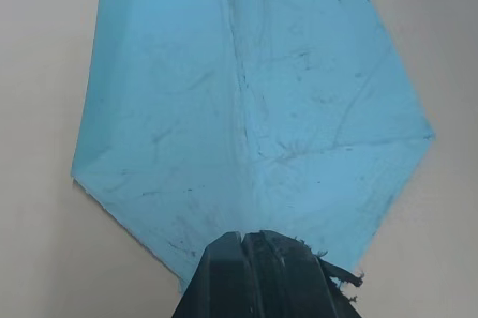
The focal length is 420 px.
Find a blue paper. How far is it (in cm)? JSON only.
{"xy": [252, 105], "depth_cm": 11.6}
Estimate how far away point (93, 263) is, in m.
0.11
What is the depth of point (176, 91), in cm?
12.0
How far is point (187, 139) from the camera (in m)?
0.12
